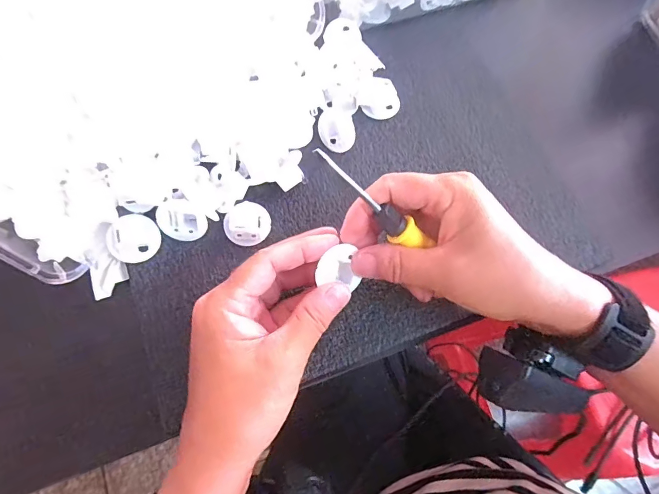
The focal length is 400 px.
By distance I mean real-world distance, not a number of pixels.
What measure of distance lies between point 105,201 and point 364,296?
18.9cm

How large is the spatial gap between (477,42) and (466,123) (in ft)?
0.682

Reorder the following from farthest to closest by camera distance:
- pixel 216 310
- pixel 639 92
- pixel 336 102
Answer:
pixel 639 92, pixel 336 102, pixel 216 310

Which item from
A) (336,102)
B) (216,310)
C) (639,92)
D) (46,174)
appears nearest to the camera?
(216,310)

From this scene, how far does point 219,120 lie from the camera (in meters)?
0.302

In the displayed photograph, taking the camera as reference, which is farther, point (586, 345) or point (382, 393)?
point (382, 393)

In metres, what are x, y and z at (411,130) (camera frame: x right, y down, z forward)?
(0.068, -0.097, 0.335)

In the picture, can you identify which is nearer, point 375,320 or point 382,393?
point 375,320

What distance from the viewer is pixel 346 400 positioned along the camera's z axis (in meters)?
0.410

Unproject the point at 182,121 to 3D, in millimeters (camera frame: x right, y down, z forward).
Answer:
(-108, -92, 296)

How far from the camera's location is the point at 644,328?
215 millimetres

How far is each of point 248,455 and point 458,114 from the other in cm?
29.9

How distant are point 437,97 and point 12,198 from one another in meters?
0.319

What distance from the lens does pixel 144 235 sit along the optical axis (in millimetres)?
278

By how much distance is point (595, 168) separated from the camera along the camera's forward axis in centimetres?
47.1

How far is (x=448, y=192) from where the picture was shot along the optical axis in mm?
217

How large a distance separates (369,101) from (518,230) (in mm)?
173

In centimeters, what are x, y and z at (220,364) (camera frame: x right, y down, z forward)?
(-5.6, 6.0, 20.6)

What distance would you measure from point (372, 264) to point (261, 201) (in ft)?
0.355

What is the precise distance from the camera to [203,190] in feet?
0.929

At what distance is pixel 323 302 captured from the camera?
227mm

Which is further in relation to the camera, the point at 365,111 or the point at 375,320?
the point at 365,111

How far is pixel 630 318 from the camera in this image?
212mm
